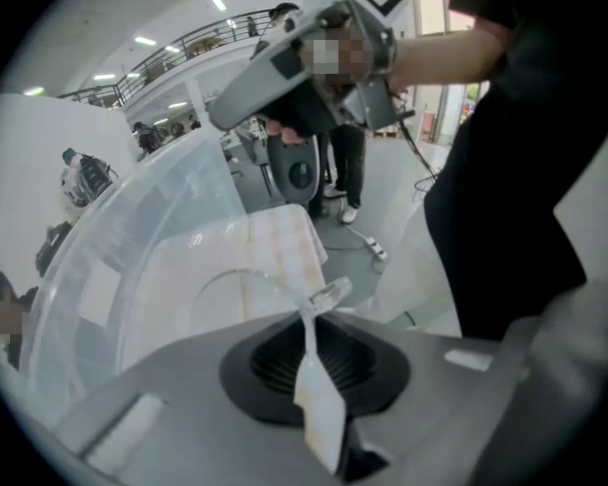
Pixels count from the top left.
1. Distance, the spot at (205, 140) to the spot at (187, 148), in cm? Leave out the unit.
5
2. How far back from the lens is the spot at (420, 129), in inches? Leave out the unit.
99
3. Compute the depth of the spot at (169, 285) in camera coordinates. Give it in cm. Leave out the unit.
36
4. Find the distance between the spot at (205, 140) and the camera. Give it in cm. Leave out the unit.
28
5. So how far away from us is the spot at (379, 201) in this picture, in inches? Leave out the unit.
57
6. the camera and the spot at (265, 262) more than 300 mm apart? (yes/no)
Yes.
